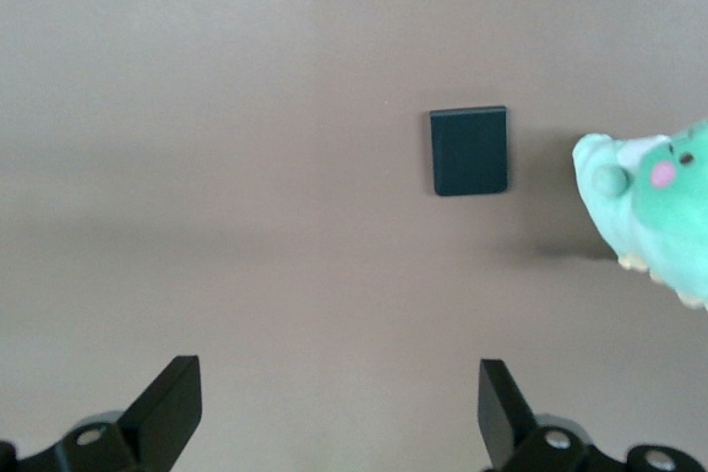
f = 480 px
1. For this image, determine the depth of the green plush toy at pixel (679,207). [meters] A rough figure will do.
Approximately 0.30 meters.
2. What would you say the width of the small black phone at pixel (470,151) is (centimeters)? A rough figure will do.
Looks like 7 centimeters.
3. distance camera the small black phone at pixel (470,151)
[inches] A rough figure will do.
Roughly 18 inches from the viewpoint.
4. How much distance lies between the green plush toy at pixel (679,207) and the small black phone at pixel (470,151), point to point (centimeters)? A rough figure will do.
I'd say 19 centimeters.
